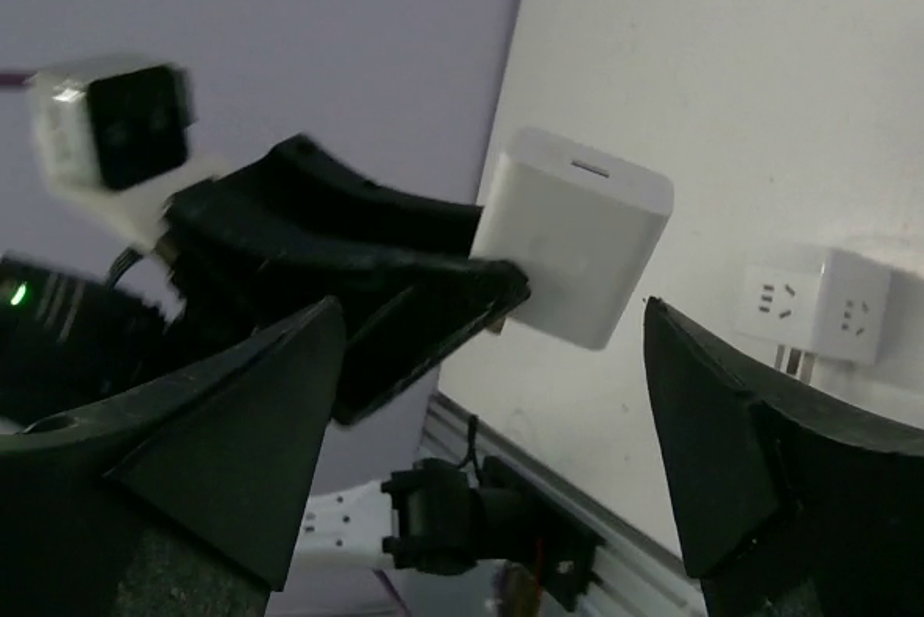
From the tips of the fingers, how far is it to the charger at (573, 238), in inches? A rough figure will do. 2
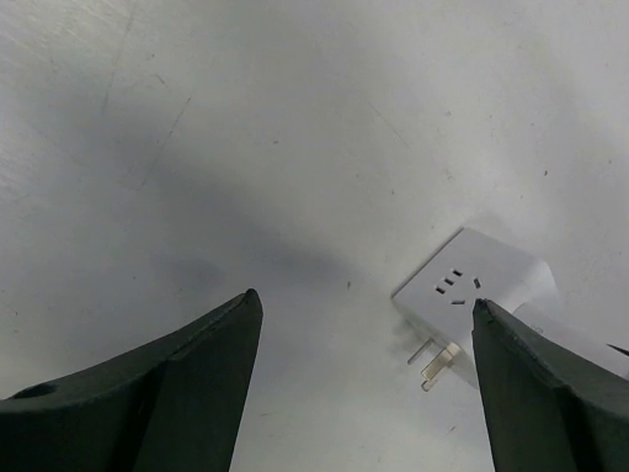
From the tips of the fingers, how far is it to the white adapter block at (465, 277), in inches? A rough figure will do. 4
